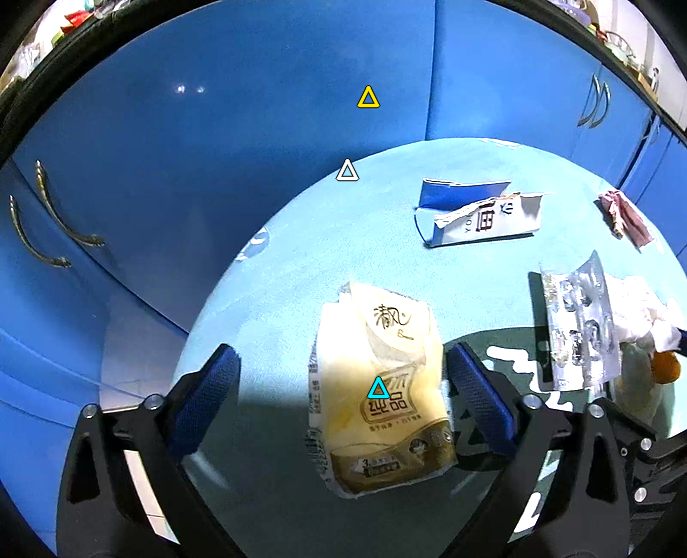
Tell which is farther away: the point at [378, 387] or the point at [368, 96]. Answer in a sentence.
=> The farther one is the point at [368, 96].
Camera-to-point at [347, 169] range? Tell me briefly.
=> Approximately 20.1 cm.
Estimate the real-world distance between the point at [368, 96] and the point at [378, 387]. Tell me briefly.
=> Around 20.5 cm.
